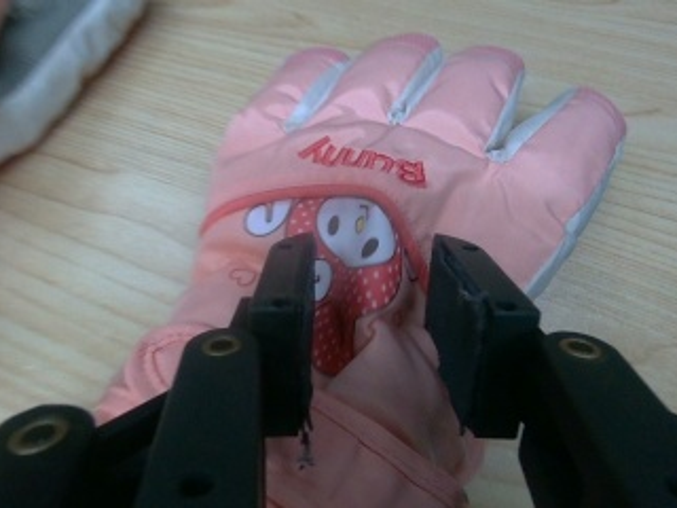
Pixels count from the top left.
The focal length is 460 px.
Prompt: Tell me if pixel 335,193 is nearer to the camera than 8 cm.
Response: No

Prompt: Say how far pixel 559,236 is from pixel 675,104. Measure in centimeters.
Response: 11.1 cm

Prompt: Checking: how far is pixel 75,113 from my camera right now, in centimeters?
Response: 16.7 cm

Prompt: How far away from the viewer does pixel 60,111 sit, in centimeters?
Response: 15.6 cm

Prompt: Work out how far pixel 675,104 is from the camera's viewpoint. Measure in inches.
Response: 7.3 in

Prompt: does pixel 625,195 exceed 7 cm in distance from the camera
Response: Yes

